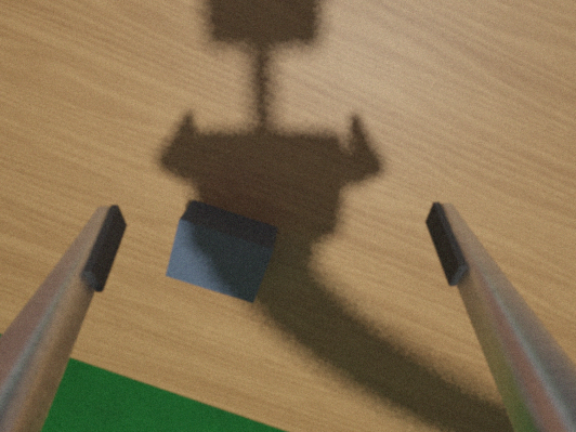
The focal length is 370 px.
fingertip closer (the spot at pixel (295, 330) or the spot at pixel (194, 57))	The spot at pixel (194, 57)
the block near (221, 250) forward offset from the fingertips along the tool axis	68 millimeters
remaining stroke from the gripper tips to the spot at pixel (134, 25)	145 millimeters
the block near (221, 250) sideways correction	Left: 37 millimeters
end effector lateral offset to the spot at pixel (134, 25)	Left: 79 millimeters
